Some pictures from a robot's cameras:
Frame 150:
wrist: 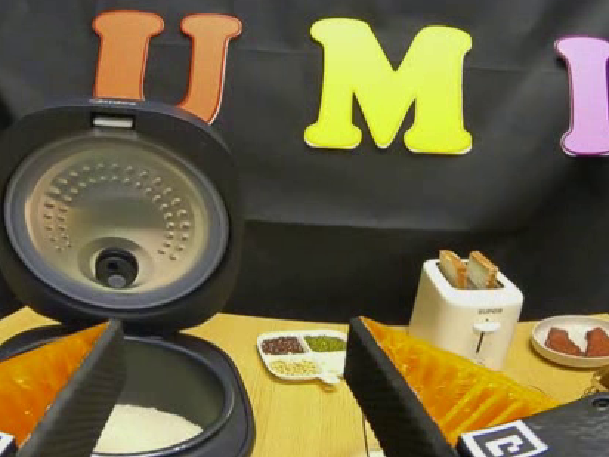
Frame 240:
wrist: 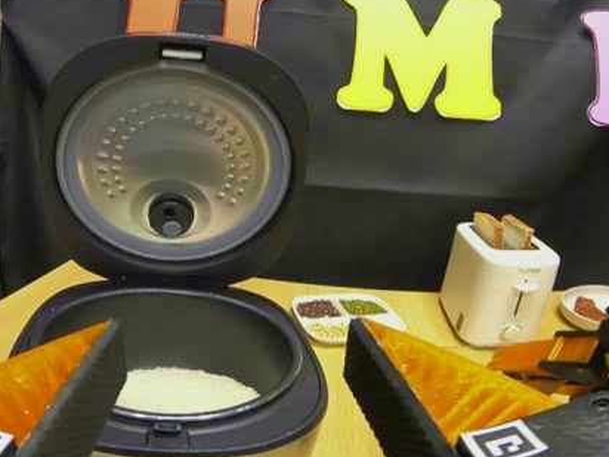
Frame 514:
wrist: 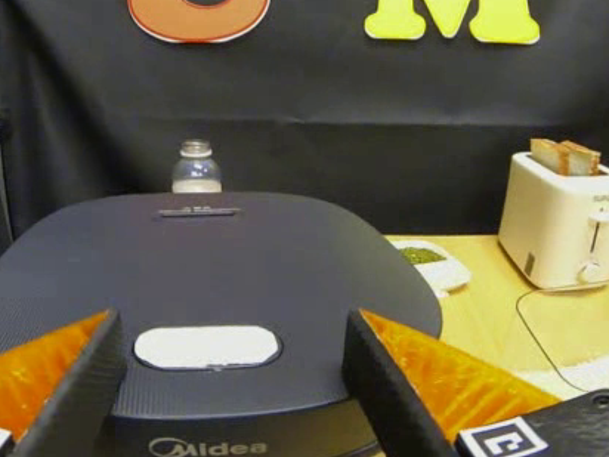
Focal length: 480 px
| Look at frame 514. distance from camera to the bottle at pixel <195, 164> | 540 mm |
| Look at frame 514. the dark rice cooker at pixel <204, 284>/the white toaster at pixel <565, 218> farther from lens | the white toaster |
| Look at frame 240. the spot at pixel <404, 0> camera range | 796 mm |
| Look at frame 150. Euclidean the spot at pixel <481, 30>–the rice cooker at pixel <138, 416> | 934 mm |
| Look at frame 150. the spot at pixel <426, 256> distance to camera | 913 mm |
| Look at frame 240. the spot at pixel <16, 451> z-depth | 71 mm |
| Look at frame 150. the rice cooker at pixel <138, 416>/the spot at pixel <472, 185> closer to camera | the rice cooker at pixel <138, 416> |
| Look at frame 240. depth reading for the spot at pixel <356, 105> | 854 mm |
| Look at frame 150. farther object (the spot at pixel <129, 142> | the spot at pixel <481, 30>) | the spot at pixel <481, 30> |
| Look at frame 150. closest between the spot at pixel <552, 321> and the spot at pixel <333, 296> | the spot at pixel <552, 321> |
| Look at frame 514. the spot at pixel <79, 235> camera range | 229 mm |
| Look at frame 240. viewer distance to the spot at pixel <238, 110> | 349 mm |
